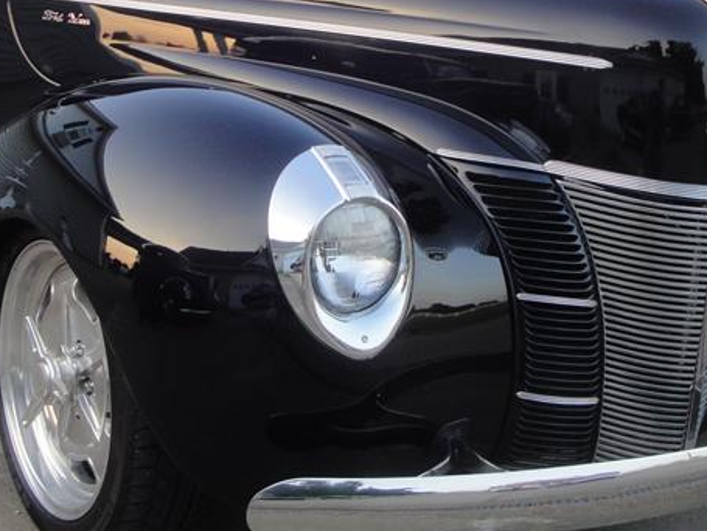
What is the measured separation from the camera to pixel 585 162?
2.46m

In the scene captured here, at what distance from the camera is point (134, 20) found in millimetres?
2891

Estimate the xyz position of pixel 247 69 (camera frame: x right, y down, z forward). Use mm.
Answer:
(-238, -445, 2761)

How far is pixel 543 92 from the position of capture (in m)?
2.48

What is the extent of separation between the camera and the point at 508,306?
7.83ft

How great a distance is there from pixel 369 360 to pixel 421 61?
71 centimetres

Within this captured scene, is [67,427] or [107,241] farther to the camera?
[67,427]

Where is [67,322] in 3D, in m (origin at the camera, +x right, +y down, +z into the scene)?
(-0.63, 0.13, 2.67)

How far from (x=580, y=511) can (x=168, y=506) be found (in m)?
0.80

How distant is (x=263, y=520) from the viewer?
2173 millimetres

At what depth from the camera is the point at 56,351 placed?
273 centimetres

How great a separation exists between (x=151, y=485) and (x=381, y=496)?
53 centimetres

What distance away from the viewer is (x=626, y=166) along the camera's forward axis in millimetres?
2440

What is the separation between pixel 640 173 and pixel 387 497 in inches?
32.2

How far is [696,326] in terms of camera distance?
2522 millimetres

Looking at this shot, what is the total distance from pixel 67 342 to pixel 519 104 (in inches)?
43.2

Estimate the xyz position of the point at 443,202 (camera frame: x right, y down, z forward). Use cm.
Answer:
(17, -12, 239)

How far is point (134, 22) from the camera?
9.49 feet

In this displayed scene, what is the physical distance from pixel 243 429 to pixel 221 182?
445 mm
